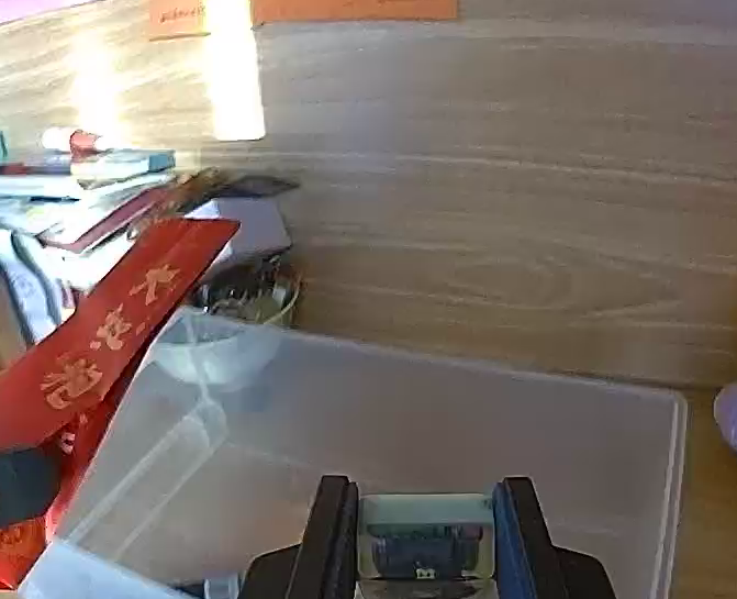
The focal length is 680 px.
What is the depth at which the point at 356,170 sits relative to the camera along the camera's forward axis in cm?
40.9

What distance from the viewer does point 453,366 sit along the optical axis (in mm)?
298

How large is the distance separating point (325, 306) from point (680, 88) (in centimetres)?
26.3

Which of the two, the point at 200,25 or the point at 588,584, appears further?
the point at 200,25

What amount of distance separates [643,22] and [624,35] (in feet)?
0.041

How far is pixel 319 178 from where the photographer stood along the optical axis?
1.378 ft

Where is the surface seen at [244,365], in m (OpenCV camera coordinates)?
(-0.066, 0.035, 0.357)

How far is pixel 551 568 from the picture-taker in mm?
87

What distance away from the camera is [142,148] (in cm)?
45.3

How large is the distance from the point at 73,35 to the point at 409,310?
317mm

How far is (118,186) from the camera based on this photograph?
38.4 centimetres

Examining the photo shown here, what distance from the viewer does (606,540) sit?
287 mm

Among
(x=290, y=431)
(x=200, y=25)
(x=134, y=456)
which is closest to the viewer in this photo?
(x=134, y=456)

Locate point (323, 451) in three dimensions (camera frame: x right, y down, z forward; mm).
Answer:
(-25, 81, 359)

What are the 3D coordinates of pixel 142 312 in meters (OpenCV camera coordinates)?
(-0.067, 0.003, 0.193)

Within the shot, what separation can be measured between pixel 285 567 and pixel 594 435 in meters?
0.222

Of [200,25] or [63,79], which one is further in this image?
[63,79]

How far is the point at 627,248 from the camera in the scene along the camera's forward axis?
364 millimetres

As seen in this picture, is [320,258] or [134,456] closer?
[134,456]

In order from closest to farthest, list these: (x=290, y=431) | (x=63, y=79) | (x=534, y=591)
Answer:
(x=534, y=591) < (x=290, y=431) < (x=63, y=79)

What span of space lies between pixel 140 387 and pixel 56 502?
6.77 inches

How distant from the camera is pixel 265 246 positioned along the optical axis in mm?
417

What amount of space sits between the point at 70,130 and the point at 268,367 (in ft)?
0.880
